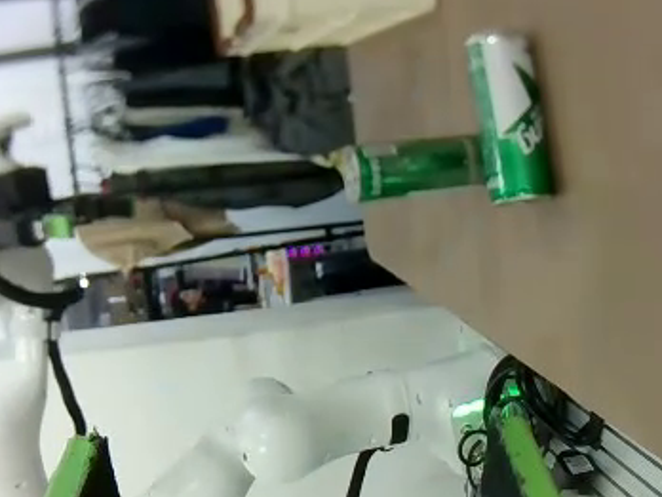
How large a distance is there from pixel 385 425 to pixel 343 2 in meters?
0.539

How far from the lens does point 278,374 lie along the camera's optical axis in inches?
64.33

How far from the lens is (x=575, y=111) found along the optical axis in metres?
0.470

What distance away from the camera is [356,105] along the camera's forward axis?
106.7 cm

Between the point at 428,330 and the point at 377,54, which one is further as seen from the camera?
the point at 428,330

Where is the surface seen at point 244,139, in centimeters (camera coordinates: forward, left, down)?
(180.8, 22.8, -28.7)

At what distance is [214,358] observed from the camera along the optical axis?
1592mm

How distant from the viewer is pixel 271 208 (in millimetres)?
1894

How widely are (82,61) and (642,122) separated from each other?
183.9 cm

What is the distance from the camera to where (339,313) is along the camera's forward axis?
175.7 centimetres

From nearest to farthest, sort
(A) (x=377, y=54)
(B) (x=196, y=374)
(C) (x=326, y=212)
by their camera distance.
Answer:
(A) (x=377, y=54)
(B) (x=196, y=374)
(C) (x=326, y=212)

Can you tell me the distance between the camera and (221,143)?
179.0 centimetres

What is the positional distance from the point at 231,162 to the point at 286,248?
0.799 meters

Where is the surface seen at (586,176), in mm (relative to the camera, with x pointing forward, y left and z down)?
(468, -182, -50)

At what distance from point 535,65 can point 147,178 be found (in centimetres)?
134.1

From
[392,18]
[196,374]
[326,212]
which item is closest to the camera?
[392,18]

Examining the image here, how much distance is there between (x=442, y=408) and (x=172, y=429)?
898mm

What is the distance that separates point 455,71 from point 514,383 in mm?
396

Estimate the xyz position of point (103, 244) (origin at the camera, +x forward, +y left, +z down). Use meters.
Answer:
(1.778, 0.604, -0.008)

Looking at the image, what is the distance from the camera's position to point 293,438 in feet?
2.801

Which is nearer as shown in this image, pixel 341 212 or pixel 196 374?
pixel 196 374

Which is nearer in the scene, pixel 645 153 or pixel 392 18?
pixel 645 153

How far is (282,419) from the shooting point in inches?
33.93
